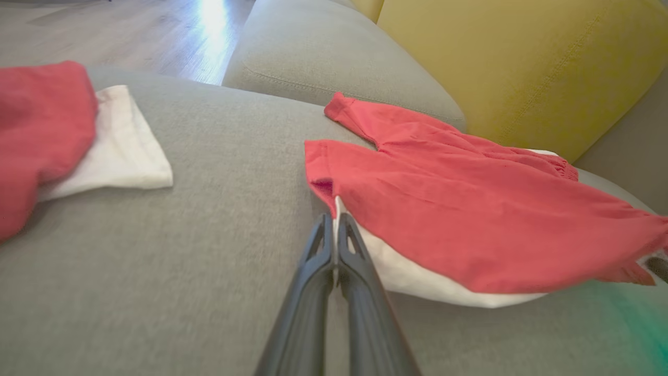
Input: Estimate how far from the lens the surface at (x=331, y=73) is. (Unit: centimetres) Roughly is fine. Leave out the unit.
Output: 51
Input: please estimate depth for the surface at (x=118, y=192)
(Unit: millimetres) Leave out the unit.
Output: 154
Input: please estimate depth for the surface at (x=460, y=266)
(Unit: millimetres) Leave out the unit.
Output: 158
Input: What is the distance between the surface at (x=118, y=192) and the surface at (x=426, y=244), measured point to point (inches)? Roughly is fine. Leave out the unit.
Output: 8
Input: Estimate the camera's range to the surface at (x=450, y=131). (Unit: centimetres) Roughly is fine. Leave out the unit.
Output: 31
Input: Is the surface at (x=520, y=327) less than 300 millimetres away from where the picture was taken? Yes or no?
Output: yes
